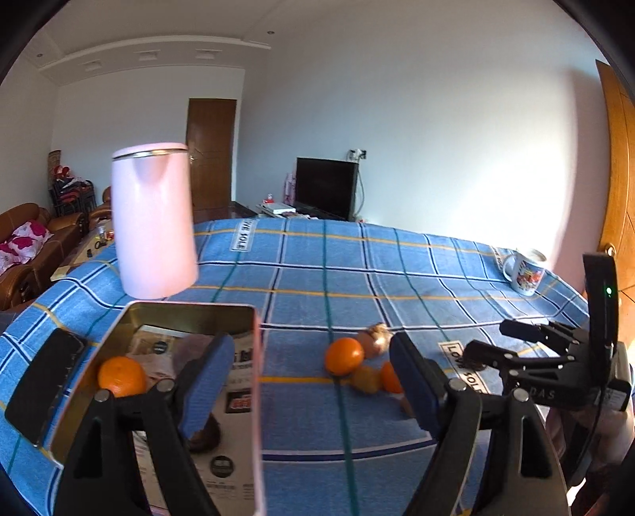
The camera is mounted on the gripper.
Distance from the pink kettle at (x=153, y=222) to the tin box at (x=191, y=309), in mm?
~137 mm.
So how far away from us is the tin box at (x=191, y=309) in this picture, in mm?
~229 mm.
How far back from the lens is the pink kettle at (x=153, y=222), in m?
~0.267 m.
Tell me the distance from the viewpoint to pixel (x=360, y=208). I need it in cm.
~181.6 cm.
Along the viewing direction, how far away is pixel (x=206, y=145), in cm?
~352.8 cm.
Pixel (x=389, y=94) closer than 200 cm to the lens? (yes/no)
Yes.
